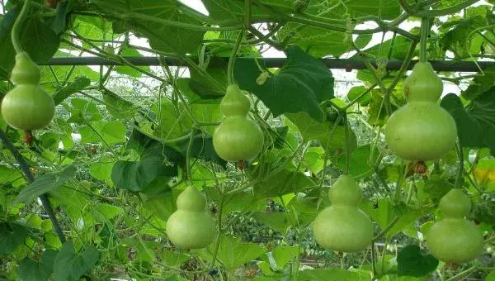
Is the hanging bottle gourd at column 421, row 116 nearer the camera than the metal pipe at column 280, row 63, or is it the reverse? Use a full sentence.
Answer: Comparing the hanging bottle gourd at column 421, row 116 and the metal pipe at column 280, row 63, the smaller distance from the camera belongs to the hanging bottle gourd.
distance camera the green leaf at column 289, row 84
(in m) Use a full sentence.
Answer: The estimated depth of the green leaf at column 289, row 84 from the camera is 1.7 m.
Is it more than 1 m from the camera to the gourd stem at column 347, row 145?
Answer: Yes.
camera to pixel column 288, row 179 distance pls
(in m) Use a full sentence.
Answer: Along the camera's viewing axis, pixel column 288, row 179 is 2.4 m out.
